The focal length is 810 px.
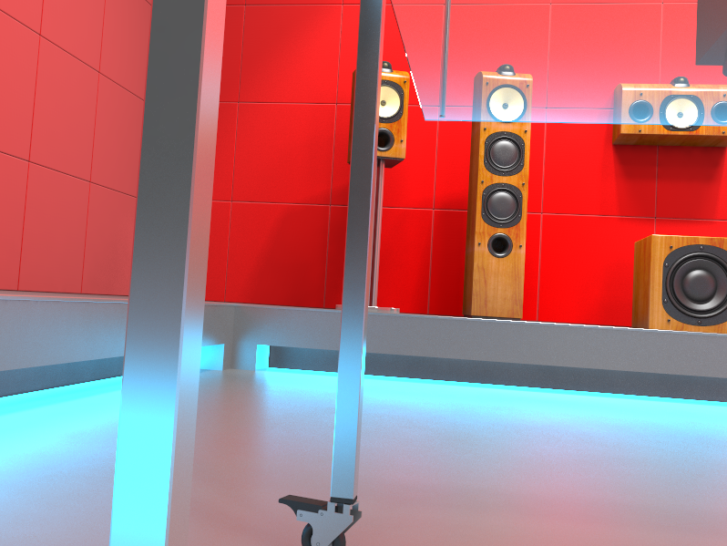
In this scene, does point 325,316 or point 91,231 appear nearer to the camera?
point 325,316

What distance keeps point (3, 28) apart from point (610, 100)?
106 inches

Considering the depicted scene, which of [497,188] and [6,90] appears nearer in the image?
[6,90]

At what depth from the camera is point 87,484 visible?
44.7 inches

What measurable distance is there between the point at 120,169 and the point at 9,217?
0.95 metres

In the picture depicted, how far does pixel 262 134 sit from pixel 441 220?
38.7 inches

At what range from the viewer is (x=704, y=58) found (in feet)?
2.01

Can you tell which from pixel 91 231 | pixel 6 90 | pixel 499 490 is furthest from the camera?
pixel 91 231

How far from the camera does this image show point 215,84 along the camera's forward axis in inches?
13.7

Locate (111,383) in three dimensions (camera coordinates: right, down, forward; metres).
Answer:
(-0.75, 0.33, 2.39)

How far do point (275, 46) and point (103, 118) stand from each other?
36.6 inches

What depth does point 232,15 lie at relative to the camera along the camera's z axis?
403 centimetres

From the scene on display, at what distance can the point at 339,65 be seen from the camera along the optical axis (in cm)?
394

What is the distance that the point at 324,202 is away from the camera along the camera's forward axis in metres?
3.91

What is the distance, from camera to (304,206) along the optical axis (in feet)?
12.9

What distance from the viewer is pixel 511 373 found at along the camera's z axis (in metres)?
3.17

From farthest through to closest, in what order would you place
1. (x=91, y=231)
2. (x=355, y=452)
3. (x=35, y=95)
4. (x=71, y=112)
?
(x=91, y=231) > (x=71, y=112) > (x=35, y=95) > (x=355, y=452)

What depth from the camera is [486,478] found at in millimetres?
1370

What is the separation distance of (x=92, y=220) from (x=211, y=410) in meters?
1.94

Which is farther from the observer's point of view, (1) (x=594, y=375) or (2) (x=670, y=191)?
(2) (x=670, y=191)

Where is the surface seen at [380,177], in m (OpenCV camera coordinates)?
(0.07, -0.40, 3.37)

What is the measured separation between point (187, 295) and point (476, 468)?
3.93 ft

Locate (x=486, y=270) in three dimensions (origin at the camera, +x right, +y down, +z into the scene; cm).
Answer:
(49, -1, 324)
